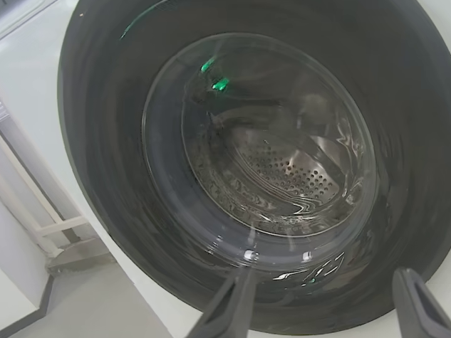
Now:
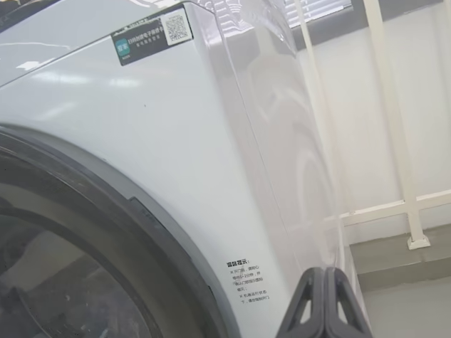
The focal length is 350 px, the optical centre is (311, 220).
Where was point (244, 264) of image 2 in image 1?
out of view
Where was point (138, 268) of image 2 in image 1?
[402, 66]
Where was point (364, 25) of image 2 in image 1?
out of view
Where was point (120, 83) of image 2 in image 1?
out of view
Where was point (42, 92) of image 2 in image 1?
out of view
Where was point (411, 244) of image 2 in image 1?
out of view
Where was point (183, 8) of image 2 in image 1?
out of view
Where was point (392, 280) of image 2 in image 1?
out of view
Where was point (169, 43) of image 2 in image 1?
out of view
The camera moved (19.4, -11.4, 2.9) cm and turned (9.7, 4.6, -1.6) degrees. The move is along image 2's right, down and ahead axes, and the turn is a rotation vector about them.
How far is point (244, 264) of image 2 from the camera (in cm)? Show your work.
Same point in image 1: out of view, so can't triangulate
Depth by eye ≈ 30.4 cm
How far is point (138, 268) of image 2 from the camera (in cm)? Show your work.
Same point in image 1: (402, 66)
Lens distortion: small
With the camera's turn undone = (402, 66) rotated by (-9.7, -4.6, 1.6) degrees = (371, 136)
Disparity in x = 371 − 138 = 233 px
Pixels from centre = 371 − 311 = 60 px
Depth = (focal length × move right − pixels from centre × move ahead) / disparity = (350 × 19.4 − 60 × 2.9) / 233 = (6790 − 174) / 233 = 6616 / 233 = 28.4 cm
